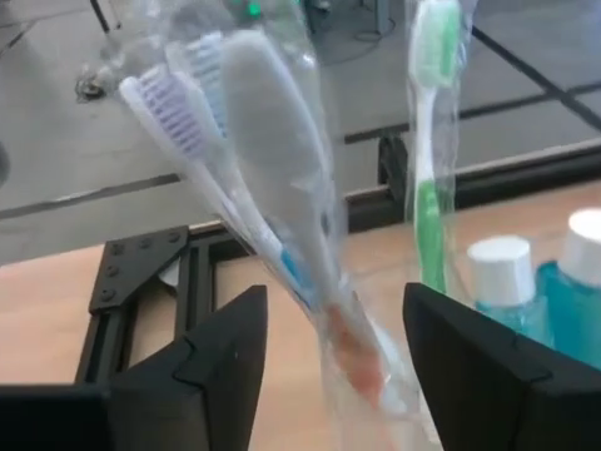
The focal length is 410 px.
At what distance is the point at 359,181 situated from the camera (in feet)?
5.838

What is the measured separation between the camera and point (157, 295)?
10.84 inches

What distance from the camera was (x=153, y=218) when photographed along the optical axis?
6.028 ft

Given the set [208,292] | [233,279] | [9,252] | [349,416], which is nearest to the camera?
[349,416]

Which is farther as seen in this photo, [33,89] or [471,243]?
[33,89]

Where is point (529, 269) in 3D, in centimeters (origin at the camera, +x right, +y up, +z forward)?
(8.5, -1.7, 14.9)

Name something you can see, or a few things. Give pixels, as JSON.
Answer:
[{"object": "wrapped white toothbrush", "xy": [274, 163]}]

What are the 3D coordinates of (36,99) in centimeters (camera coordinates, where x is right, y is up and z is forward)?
(-201.9, 96.5, 309.8)

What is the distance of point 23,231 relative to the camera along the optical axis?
1929mm

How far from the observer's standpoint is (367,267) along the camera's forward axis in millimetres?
268

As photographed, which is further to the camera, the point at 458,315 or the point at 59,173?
the point at 59,173

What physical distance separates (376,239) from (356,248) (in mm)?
16

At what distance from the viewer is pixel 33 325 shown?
0.276 metres

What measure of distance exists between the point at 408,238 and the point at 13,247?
210.7 cm

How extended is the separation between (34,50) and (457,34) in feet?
15.445

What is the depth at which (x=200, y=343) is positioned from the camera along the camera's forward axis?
70 millimetres

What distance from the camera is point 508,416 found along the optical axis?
0.204 ft

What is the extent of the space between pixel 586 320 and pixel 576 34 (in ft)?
9.897
